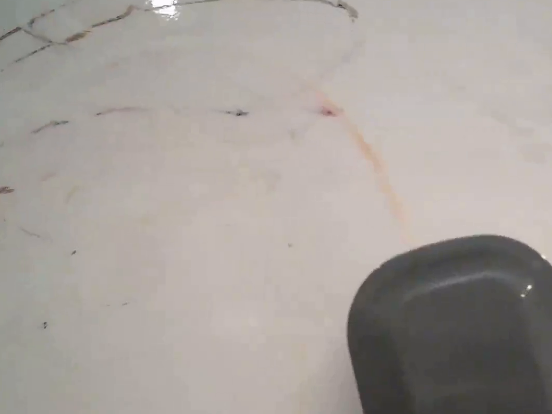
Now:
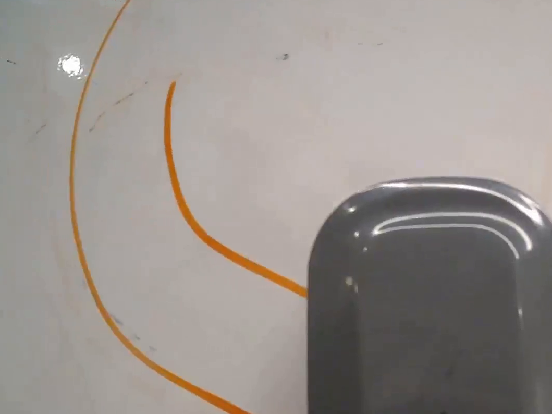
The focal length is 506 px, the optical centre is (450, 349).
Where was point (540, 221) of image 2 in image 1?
moved
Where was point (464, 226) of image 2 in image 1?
moved
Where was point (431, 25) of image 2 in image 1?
[172, 277]
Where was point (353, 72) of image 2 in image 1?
[106, 335]
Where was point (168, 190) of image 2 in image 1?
out of view
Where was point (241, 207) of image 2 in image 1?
out of view
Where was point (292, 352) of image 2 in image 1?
out of view
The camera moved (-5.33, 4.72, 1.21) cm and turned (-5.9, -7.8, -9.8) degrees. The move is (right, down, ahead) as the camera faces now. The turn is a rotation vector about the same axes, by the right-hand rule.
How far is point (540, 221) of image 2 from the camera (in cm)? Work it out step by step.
Same point in image 1: it moved, so can't triangulate
Estimated depth: about 10.8 cm
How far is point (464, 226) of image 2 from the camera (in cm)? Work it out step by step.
Same point in image 1: it moved, so can't triangulate
Estimated depth: about 10.6 cm
